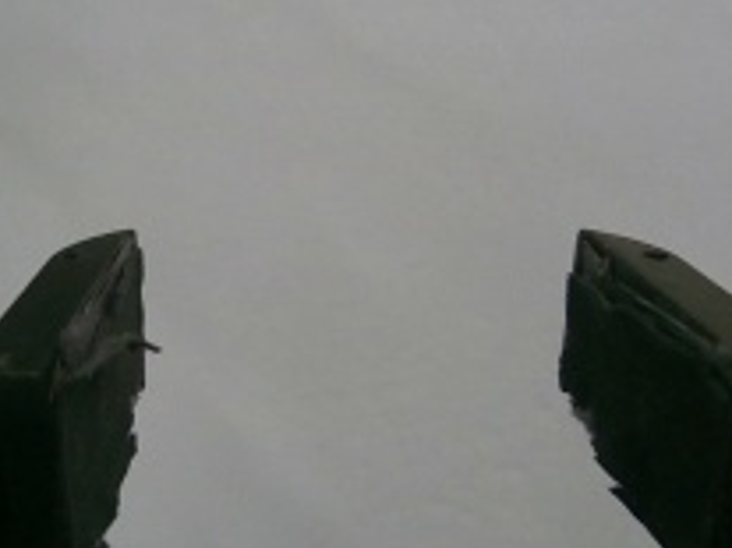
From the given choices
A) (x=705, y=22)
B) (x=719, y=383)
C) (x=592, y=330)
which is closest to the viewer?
(x=719, y=383)

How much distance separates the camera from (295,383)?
0.716ft

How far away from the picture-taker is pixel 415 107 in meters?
0.268

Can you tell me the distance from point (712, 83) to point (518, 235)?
9.5 centimetres

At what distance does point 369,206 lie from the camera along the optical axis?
0.813 ft

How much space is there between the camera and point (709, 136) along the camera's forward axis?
263 millimetres

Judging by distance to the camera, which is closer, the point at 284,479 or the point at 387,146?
the point at 284,479

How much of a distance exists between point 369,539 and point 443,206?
10.4 cm

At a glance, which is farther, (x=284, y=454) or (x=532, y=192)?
(x=532, y=192)

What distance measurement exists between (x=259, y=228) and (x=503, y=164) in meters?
0.083

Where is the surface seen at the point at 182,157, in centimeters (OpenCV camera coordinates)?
(-6.3, -4.0, 25.6)

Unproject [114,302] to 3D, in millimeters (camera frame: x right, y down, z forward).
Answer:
(-29, 3, 86)

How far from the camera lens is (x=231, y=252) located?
23.9cm

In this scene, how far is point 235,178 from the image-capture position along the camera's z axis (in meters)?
0.252

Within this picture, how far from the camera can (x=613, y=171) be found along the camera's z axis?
256 millimetres

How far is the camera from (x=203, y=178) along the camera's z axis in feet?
0.826

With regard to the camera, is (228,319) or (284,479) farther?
(228,319)

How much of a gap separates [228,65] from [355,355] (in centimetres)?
12.3

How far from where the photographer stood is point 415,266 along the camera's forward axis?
23.8 cm

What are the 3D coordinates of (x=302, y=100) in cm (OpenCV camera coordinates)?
(-2.3, -6.1, 26.9)

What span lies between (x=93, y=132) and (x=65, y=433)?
0.214m

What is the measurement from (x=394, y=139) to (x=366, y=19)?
0.059 metres

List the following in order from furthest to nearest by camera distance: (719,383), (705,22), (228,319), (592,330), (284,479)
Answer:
1. (705,22)
2. (228,319)
3. (284,479)
4. (592,330)
5. (719,383)
